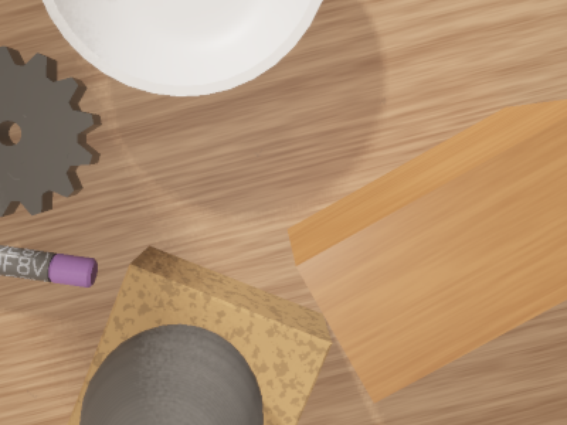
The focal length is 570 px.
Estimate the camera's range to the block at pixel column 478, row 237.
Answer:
13.8 cm
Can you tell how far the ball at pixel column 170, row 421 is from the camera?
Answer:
12.4 cm
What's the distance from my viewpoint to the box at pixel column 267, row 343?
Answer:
16.8 cm
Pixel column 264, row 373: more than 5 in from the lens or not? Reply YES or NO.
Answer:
YES
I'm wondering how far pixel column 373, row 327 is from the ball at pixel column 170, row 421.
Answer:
5.2 cm
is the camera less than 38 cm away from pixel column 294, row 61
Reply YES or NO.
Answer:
YES
